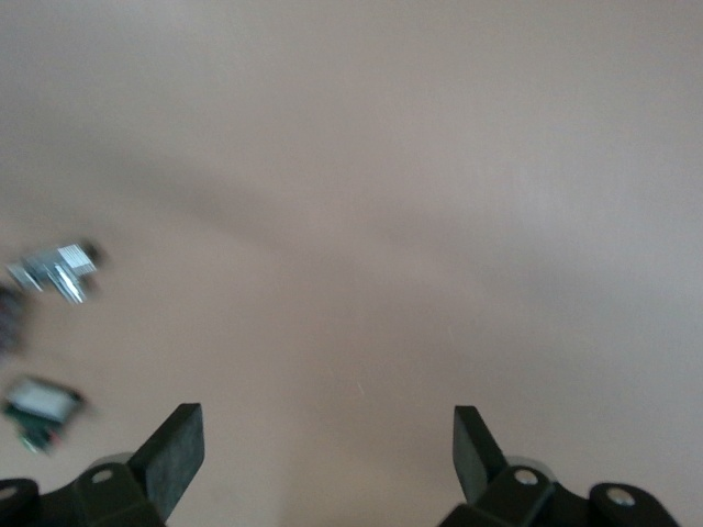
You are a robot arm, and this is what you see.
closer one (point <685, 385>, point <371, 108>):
Point <371, 108>
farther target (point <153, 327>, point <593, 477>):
Point <593, 477>
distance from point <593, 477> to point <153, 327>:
0.466 m
